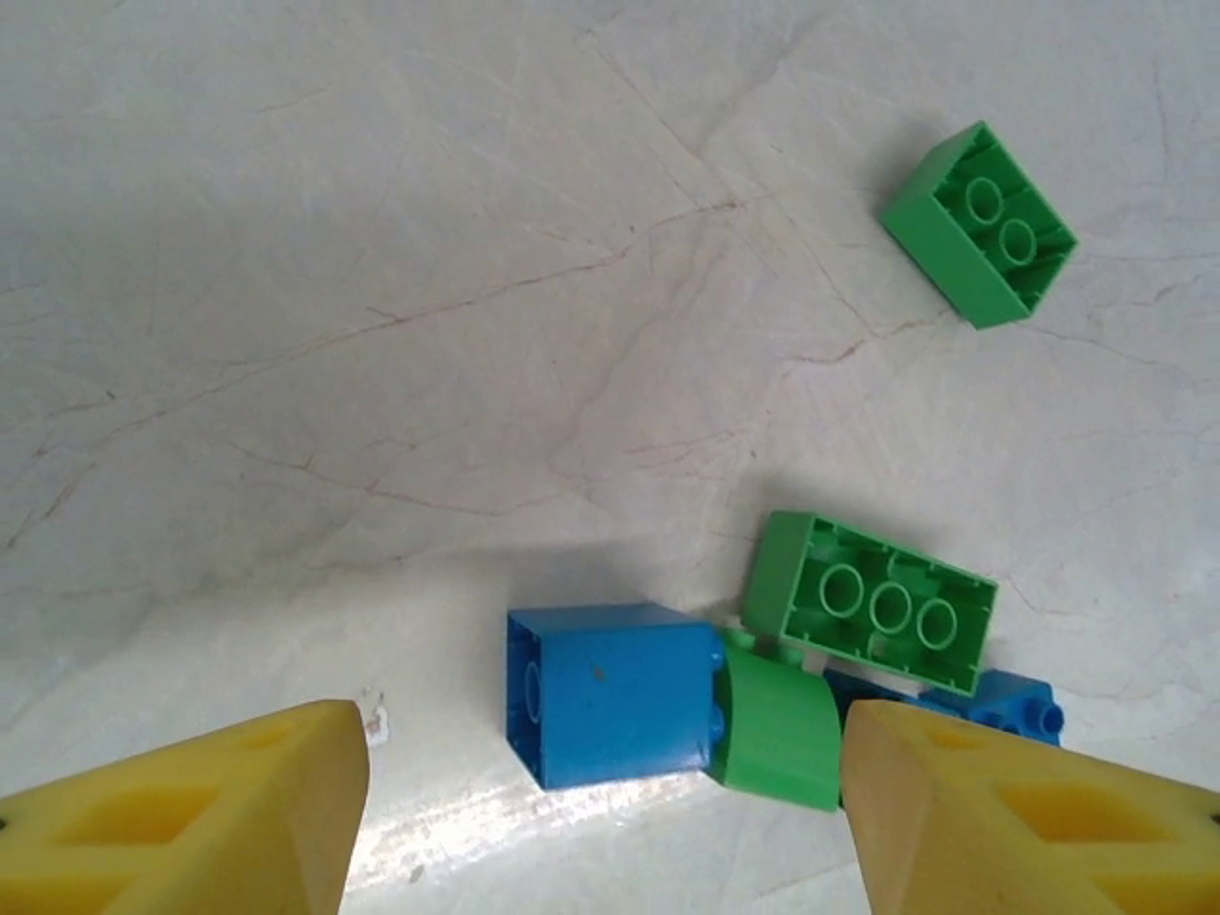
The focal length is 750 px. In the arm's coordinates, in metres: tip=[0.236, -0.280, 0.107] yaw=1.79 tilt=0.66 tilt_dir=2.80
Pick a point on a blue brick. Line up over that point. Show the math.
Blue brick: pixel (607, 696)
Going straight down, the gripper lands at: (460, 643)
Gap right in the picture: about 0.024 m
Gap up in the picture: about -0.008 m
Picture right, in the arm's axes = (cos(yaw), sin(yaw)) = (cos(1.79), sin(1.79)) = (-0.217, 0.976)
Picture up, in the arm's axes = (-sin(yaw), cos(yaw)) = (-0.976, -0.217)
Move = gap right * picture right + gap up * picture up = 0.024 * (-0.217, 0.976) + (-0.008) * (-0.976, -0.217) = (0.003, 0.025) m
Target = tip + move = (0.236, -0.280) + (0.003, 0.025) = (0.239, -0.255) m
Length of the move = sqrt(0.003^2 + 0.025^2) = 0.025 m
Lined up to begin with (within 0.02 m)? 0.025 >= 0.02, so no
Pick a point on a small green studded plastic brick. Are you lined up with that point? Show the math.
Small green studded plastic brick: pixel (967, 218)
Going straight down, the gripper lands at: (460, 643)
Gap right in the picture: about 0.134 m
Gap up in the picture: about 0.111 m
Picture right, in the arm's axes = (cos(yaw), sin(yaw)) = (cos(1.79), sin(1.79)) = (-0.217, 0.976)
Picture up, in the arm's axes = (-sin(yaw), cos(yaw)) = (-0.976, -0.217)
Move = gap right * picture right + gap up * picture up = 0.134 * (-0.217, 0.976) + 0.111 * (-0.976, -0.217) = (-0.137, 0.107) m
Target = tip + move = (0.236, -0.280) + (-0.137, 0.107) = (0.099, -0.173) m
Length of the move = sqrt((-0.137)^2 + 0.107^2) = 0.174 m
Lined up (within 0.02 m)? 0.174 >= 0.02, so no
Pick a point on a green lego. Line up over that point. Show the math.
Green lego: pixel (832, 589)
Going straight down, the gripper lands at: (460, 643)
Gap right in the picture: about 0.091 m
Gap up in the picture: about 0.009 m
Picture right, in the arm's axes = (cos(yaw), sin(yaw)) = (cos(1.79), sin(1.79)) = (-0.217, 0.976)
Picture up, in the arm's axes = (-sin(yaw), cos(yaw)) = (-0.976, -0.217)
Move = gap right * picture right + gap up * picture up = 0.091 * (-0.217, 0.976) + 0.009 * (-0.976, -0.217) = (-0.029, 0.087) m
Target = tip + move = (0.236, -0.280) + (-0.029, 0.087) = (0.207, -0.193) m
Length of the move = sqrt((-0.029)^2 + 0.087^2) = 0.092 m
Lined up to begin with (within 0.02 m)? 0.092 >= 0.02, so no
